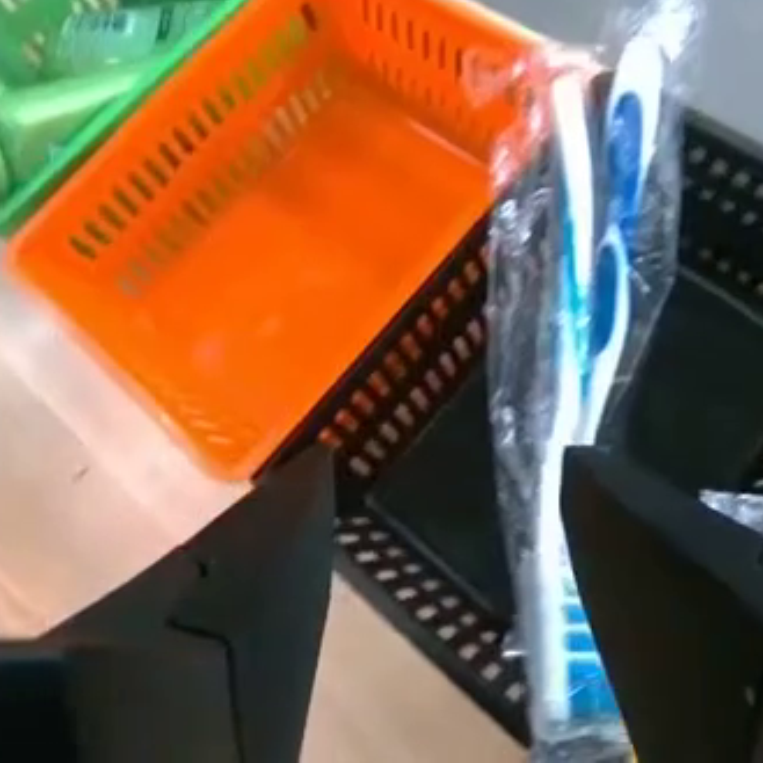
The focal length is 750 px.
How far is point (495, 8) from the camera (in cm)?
30.0
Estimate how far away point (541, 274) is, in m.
0.194
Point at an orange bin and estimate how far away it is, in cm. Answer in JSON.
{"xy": [251, 226], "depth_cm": 28.2}
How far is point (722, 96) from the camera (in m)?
0.266
